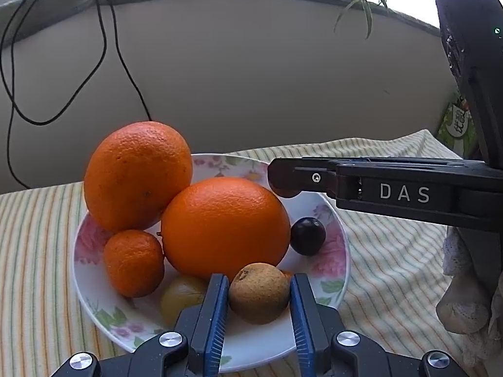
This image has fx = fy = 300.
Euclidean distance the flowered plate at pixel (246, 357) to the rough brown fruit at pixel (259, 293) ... 5 centimetres.
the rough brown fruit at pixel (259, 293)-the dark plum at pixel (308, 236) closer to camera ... The rough brown fruit.
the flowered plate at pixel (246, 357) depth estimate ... 13 centimetres.
